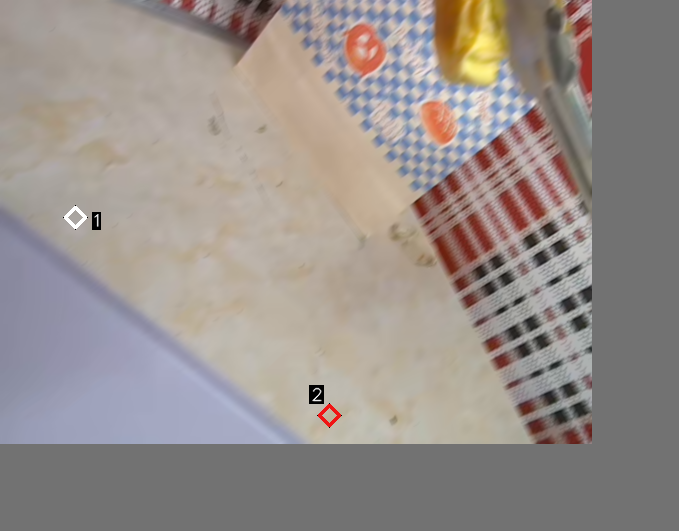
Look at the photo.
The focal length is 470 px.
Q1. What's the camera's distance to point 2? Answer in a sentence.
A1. Looking through the camera, point 2 is about 44.2 cm away.

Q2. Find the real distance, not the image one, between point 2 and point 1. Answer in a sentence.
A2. The distance separating point 2 and point 1 is roughly 27.0 cm.

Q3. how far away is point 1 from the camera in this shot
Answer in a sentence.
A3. The range from the camera to point 1 is 38.8 cm.

